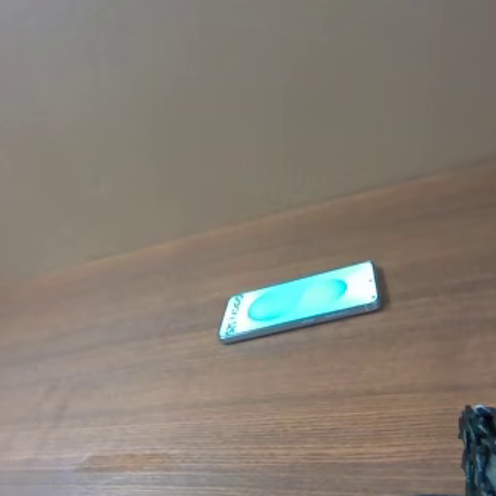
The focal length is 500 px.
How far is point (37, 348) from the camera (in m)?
0.593
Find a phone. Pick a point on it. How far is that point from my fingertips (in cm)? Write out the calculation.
Where the fingertips would meet: pixel (225, 430), depth ~ 9.5 cm
Phone: pixel (331, 294), depth ~ 43.5 cm
Ahead = object depth - fingertip depth = 43.5 - 9.5 = 34.0 cm
Right of the fingertips ~ 9.2 cm
Down from the fingertips ~ 0.7 cm
Straight-line distance = sqrt(ahead**2 + right**2 + down**2) = sqrt(34.0**2 + 9.2**2 + 0.7**2) = 35.2 cm
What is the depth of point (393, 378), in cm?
33.7
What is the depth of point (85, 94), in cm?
64.2
